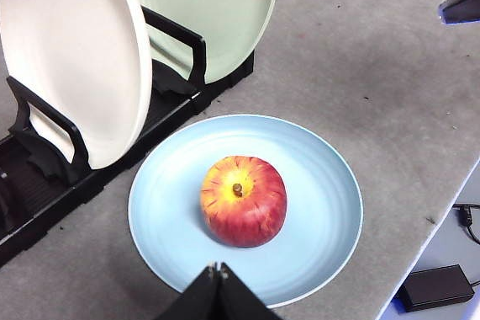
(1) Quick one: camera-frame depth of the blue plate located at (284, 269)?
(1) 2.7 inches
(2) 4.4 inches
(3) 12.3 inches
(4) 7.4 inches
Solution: (3) 12.3 inches
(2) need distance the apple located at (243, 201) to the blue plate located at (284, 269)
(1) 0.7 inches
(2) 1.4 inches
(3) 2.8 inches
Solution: (3) 2.8 inches
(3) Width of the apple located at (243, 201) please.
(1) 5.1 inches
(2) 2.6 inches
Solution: (2) 2.6 inches
